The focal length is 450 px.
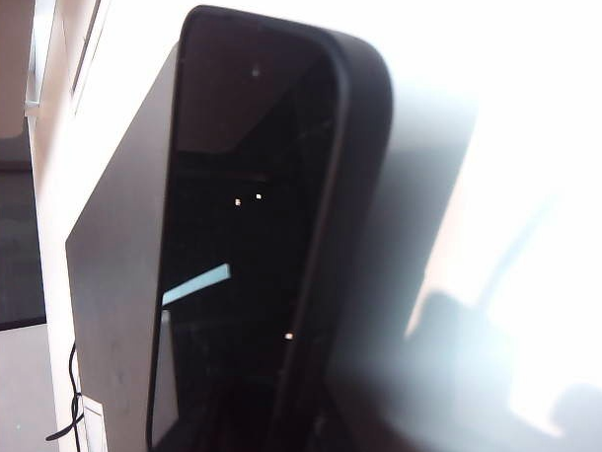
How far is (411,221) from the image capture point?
0.320 ft

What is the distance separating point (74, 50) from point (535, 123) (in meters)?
0.456

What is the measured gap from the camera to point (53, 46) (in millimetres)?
536

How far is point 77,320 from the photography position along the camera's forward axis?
381 millimetres

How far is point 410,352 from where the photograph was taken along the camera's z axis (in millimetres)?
100

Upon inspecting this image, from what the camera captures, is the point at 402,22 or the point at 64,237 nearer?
the point at 402,22

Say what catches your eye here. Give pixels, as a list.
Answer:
- phone (257,237)

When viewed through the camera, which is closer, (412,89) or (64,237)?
(412,89)

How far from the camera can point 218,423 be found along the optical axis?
0.093 metres

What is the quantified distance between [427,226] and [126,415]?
8.76 inches

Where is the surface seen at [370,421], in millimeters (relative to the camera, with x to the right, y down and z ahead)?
(17, 49, 112)

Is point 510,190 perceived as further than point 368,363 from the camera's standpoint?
No

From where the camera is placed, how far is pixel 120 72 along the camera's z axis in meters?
0.293

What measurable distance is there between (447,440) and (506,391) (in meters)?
0.020

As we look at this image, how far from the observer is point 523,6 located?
7.4 cm

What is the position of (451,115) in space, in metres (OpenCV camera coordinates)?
(0.029, -0.021, 0.087)

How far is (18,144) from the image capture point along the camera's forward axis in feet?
8.140

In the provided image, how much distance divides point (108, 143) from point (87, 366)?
0.173 meters
